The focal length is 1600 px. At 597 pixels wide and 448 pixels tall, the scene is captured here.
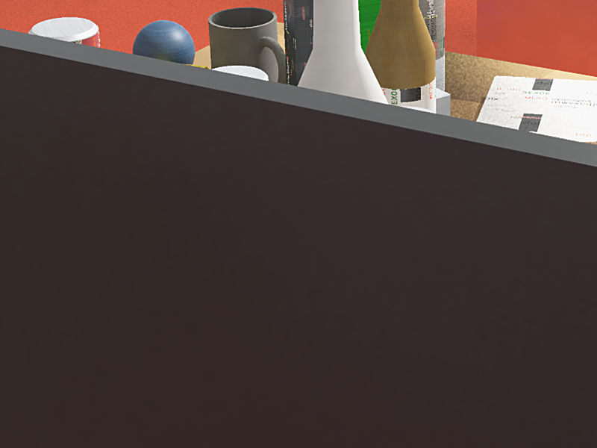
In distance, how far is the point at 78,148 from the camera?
30.25 inches

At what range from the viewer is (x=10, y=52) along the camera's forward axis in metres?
0.769

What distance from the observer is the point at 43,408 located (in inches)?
33.84

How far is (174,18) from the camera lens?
397.7cm

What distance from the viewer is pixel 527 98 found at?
5.163 feet

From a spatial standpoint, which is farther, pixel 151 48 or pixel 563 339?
pixel 151 48

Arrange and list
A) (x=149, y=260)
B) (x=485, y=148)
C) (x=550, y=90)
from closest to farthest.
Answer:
(x=485, y=148) < (x=149, y=260) < (x=550, y=90)

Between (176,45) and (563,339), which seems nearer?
(563,339)

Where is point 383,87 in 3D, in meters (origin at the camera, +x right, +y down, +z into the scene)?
(0.072, -0.115, 1.347)

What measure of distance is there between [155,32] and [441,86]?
0.998 feet

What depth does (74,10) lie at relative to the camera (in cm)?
406.9

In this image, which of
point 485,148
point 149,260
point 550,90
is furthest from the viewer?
point 550,90

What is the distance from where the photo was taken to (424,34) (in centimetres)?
134.1

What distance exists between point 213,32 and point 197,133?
2.958 ft

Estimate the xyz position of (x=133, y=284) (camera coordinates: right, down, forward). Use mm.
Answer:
(-81, 29, 783)

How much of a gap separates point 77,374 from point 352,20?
13.45 inches

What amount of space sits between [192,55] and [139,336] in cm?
92.6

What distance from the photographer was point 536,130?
1498mm

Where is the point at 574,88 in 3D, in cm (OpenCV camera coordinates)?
(27.5, -13.5, 159.3)

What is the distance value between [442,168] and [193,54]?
106.6cm

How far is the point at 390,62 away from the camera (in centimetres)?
133.4

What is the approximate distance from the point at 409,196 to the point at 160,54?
1.032 meters
